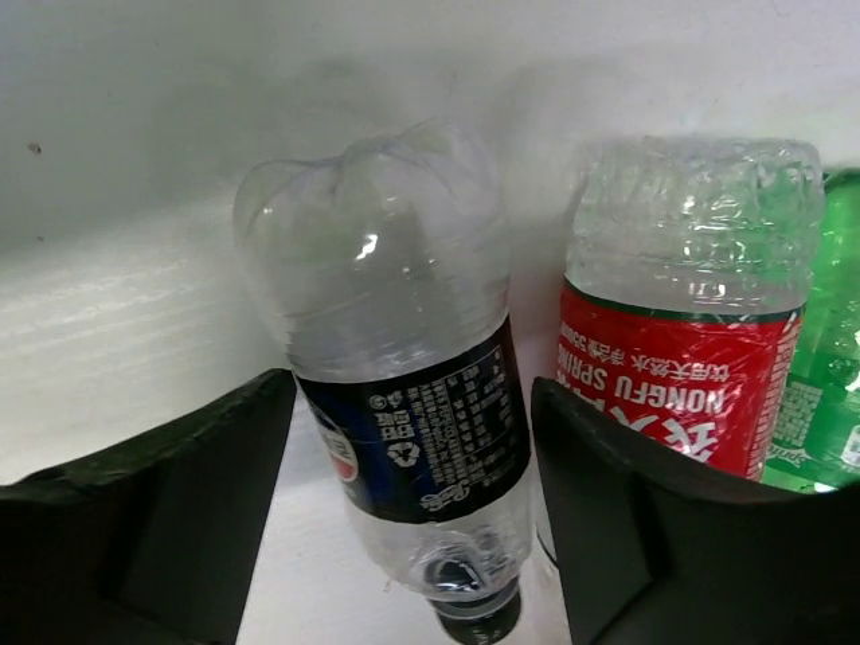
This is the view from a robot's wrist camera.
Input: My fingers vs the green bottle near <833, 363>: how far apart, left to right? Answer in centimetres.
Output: right by 12.4 centimetres
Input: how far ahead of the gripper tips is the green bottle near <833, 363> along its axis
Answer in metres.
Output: about 0.008 metres
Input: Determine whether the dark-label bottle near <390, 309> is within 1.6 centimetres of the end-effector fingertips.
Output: nope
